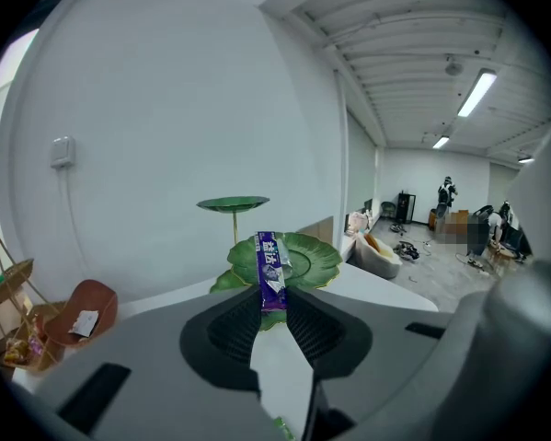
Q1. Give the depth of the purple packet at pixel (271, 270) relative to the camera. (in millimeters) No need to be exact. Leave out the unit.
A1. 116

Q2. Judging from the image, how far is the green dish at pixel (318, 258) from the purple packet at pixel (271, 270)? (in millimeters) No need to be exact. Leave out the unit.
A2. 170

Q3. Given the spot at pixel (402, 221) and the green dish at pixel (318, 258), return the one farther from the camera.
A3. spot at pixel (402, 221)

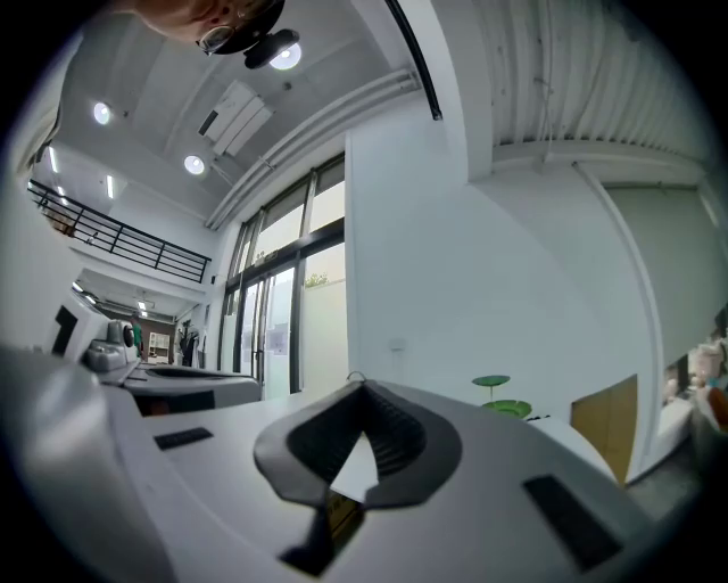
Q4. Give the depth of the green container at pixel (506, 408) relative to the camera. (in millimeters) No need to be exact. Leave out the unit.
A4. 485

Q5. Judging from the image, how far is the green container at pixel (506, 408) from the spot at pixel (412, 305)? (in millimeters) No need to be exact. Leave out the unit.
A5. 786

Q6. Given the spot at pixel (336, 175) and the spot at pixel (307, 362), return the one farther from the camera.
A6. spot at pixel (336, 175)

